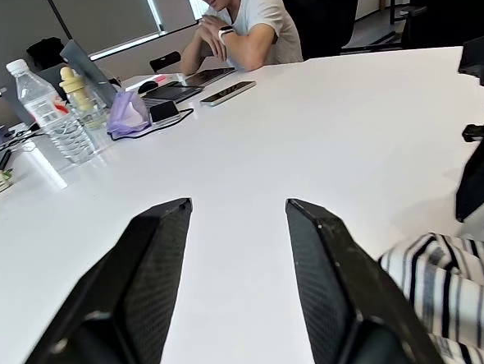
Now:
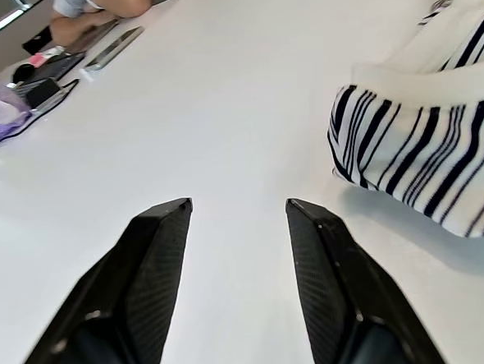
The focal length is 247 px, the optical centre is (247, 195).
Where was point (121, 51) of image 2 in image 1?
[233, 97]
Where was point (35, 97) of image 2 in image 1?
[157, 112]
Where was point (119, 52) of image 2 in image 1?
[231, 97]
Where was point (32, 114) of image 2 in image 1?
[151, 125]
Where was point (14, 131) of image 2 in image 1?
[133, 134]
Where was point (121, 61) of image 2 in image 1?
[230, 105]
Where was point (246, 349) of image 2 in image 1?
out of view
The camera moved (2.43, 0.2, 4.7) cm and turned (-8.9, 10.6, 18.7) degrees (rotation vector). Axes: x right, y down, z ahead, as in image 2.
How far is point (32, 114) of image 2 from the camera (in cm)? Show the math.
In image 1: (151, 125)
Lens distortion: small
Without the rotation = (151, 125) rotated by (8.9, -10.6, -18.7) degrees = (60, 121)
Disparity in x = 60 - 32 = 28 px
Pixels from centre = 60 - 247 = -187 px
Depth = (focal length · move right - pixels from centre · move ahead) / disparity = (247 · 2.43 - (-187) · 4.7) / 28 = (600.21 - (-878.9)) / 28 = 1479.11 / 28 = 52.8 cm
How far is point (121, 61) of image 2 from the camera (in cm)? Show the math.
In image 1: (230, 105)
Lens distortion: small
Without the rotation = (230, 105) rotated by (8.9, -10.6, -18.7) degrees = (142, 74)
Disparity in x = 142 - 121 = 21 px
Pixels from centre = 142 - 247 = -105 px
Depth = (focal length · move right - pixels from centre · move ahead) / disparity = (247 · 2.43 - (-105) · 4.7) / 21 = (600.21 - (-493.5)) / 21 = 1093.71 / 21 = 52.1 cm
